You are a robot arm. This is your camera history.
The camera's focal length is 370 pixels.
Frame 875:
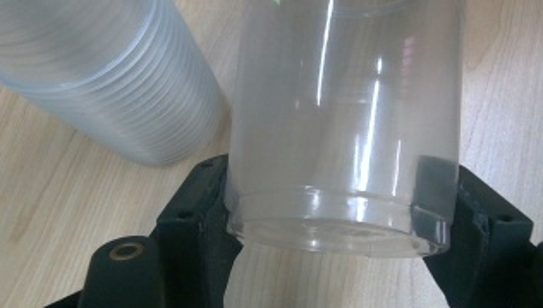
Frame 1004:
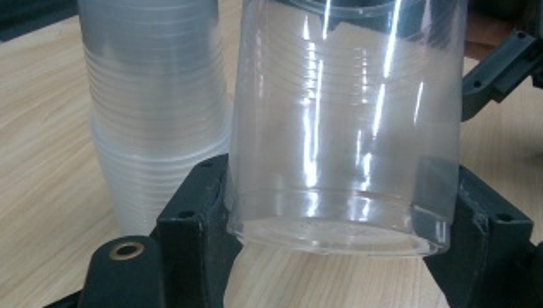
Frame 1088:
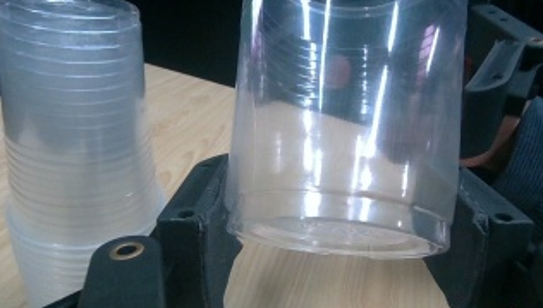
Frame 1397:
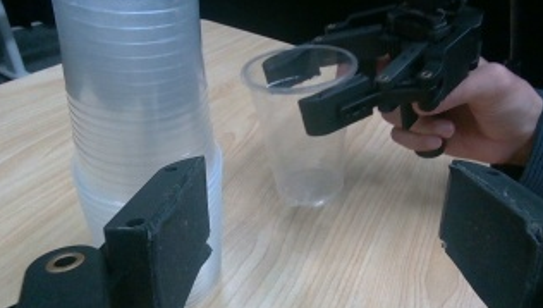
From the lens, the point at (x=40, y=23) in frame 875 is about 0.11 meters away.
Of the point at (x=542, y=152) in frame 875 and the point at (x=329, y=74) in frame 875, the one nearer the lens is the point at (x=329, y=74) in frame 875.
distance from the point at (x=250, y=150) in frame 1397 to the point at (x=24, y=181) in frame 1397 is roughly 0.18 meters
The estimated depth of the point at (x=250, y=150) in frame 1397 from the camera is 0.36 meters.
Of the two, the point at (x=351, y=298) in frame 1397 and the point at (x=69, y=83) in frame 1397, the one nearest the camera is the point at (x=69, y=83) in frame 1397.
